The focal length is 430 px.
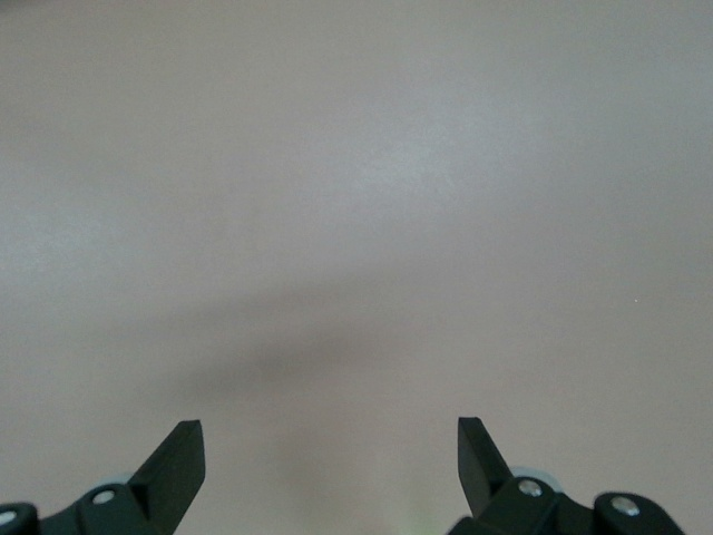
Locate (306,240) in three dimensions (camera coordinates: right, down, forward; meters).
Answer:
(-0.076, -0.042, 0.629)

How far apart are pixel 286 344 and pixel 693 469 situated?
662 mm

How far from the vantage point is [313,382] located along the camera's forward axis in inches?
25.75

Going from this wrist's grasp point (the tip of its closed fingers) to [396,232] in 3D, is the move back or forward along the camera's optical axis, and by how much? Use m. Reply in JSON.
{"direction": "forward", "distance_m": 0.463}

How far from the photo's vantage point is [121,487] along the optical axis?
106 mm

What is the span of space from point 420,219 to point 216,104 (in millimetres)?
332

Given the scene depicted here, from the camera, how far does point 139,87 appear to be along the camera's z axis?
0.604 metres

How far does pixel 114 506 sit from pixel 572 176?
2.155 ft

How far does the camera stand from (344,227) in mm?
627

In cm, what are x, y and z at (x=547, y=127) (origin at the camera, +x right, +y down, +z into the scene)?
(26.7, -20.1, 60.7)

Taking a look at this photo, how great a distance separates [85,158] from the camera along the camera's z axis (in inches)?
24.26

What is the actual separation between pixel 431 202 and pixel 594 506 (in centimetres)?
54.5

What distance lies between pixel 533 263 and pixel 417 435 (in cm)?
31.4

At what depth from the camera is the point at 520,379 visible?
0.652 meters

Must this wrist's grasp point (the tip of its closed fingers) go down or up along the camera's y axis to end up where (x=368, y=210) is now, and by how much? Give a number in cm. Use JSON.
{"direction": "up", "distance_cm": 14.5}

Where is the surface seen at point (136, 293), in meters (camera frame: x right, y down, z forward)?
(-0.332, 0.036, 0.640)

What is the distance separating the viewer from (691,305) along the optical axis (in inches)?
25.00

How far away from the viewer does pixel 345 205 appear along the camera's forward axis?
62.3cm

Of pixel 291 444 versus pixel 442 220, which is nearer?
pixel 442 220

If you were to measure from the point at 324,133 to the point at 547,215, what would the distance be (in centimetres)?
34.2

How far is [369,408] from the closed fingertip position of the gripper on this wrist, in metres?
0.519

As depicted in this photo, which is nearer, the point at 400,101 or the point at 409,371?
the point at 400,101

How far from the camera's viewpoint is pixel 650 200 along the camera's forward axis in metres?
0.617

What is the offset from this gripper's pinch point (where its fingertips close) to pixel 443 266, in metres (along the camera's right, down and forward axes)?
(0.135, -0.063, 0.469)
